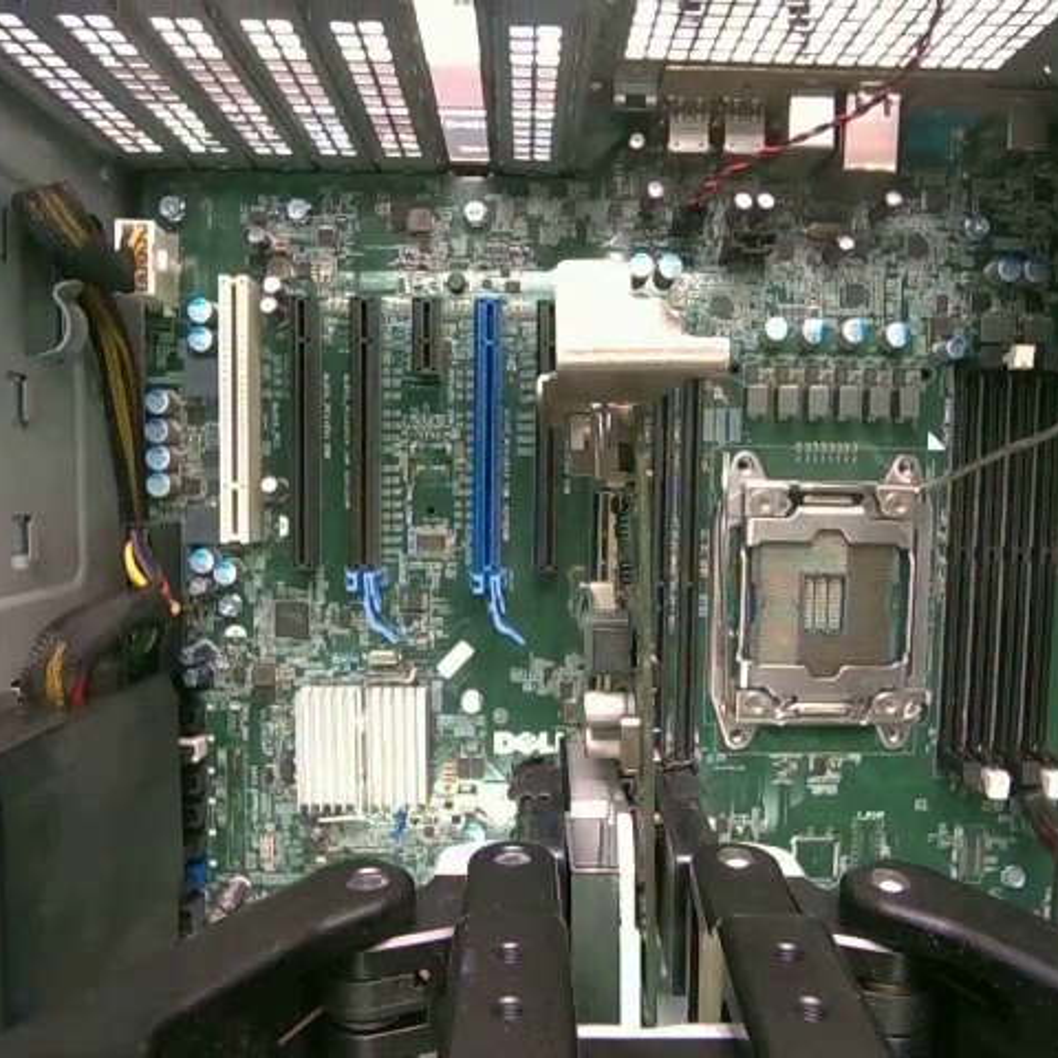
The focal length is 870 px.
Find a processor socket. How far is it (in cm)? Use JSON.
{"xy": [818, 594], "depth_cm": 29.6}
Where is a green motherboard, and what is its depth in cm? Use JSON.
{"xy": [325, 618], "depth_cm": 29.3}
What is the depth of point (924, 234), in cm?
29.2
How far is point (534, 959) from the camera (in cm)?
8.5
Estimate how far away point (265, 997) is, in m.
0.088
